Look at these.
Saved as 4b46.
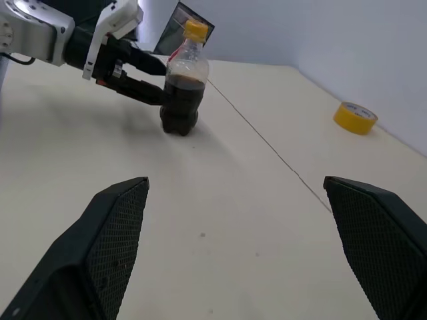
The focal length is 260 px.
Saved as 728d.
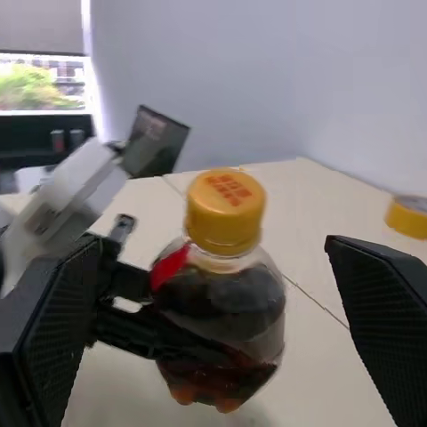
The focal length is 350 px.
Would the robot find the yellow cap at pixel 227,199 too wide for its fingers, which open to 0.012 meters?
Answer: Yes.
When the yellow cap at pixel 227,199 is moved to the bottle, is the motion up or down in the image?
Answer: Down.
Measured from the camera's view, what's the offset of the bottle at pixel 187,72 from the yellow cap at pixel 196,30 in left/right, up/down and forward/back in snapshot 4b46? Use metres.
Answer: Left 0.012 meters, down 0.050 meters, forward 0.014 meters.
